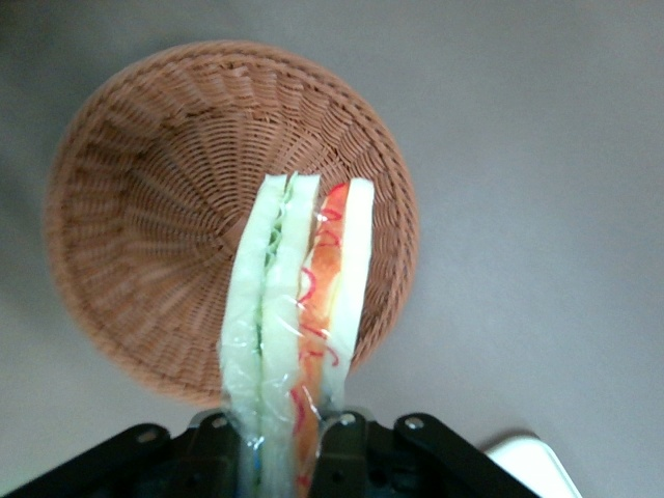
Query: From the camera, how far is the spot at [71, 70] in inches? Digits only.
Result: 13.6
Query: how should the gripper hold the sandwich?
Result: gently, without squashing it
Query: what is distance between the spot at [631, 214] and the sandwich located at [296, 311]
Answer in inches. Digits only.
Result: 14.8
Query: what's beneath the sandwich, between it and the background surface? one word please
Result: basket
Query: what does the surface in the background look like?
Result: it's a plain, smooth grey surface.
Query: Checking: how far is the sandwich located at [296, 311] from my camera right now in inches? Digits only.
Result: 5.2
